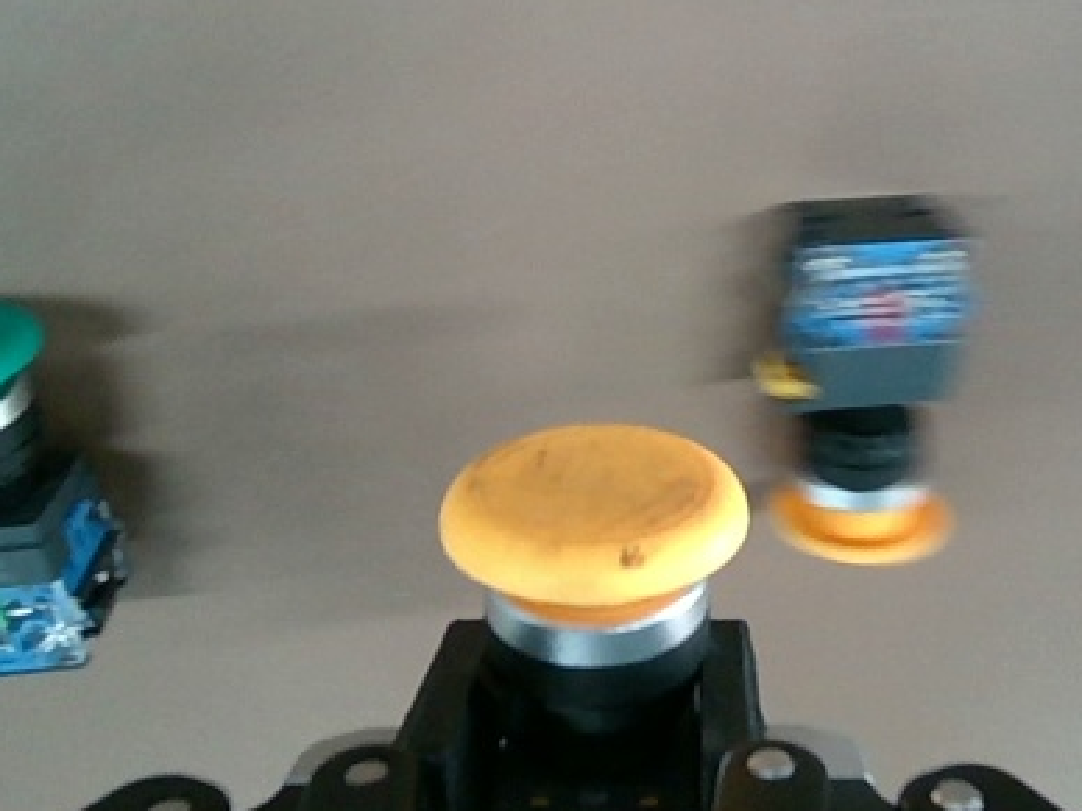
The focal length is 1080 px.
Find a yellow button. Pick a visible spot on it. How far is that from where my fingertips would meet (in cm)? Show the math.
Where the fingertips would meet: pixel (599, 682), depth ≈ 16.4 cm
Yellow button: pixel (575, 514), depth ≈ 12.9 cm
Ahead = object depth - fingertip depth = 12.9 - 16.4 = -3.5 cm
Right of the fingertips ≈ -0.1 cm
Down from the fingertips ≈ -3.4 cm
Straight-line distance = sqrt(ahead^2 + right^2 + down^2) = sqrt((-3.5)^2 + (-0.1)^2 + (-3.4)^2) = 4.9 cm
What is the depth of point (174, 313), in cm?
23.6
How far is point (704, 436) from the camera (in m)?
0.265
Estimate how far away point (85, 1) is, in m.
0.208
